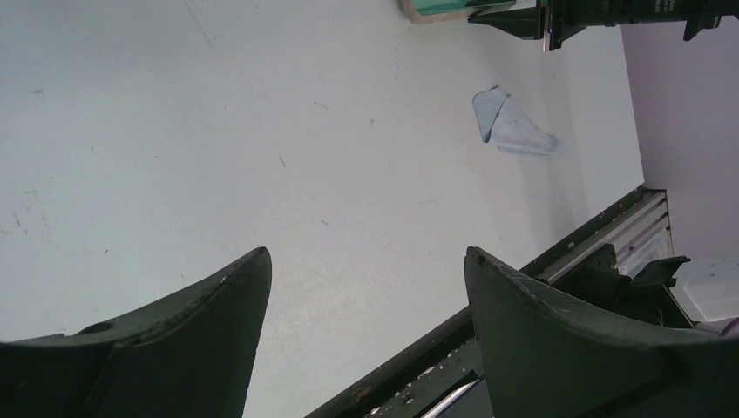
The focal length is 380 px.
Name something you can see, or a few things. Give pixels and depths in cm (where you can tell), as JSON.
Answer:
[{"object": "crumpled light blue cloth", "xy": [514, 131], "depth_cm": 49.7}, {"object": "case", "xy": [436, 9]}]

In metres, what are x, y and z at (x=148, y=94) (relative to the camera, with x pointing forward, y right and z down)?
(0.287, -0.172, -0.090)

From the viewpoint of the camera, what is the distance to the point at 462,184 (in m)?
0.454

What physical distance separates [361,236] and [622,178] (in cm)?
51.7

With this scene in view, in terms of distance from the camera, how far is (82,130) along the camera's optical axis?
26.7 centimetres

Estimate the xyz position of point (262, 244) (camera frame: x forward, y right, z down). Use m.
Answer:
(0.335, -0.097, 0.030)

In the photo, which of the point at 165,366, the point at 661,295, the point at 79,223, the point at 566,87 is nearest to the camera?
the point at 165,366

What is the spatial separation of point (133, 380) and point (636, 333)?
0.281ft

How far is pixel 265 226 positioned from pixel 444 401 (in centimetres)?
30.4

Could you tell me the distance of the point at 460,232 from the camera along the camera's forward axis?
455mm

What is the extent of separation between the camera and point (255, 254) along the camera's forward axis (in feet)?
0.436

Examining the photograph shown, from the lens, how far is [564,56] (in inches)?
21.49

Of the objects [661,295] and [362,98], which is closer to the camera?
[362,98]

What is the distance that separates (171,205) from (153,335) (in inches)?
10.20

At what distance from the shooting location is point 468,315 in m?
0.469

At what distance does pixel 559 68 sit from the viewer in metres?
0.541

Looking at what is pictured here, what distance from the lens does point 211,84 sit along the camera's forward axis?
1.014 ft

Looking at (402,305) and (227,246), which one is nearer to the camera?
(227,246)
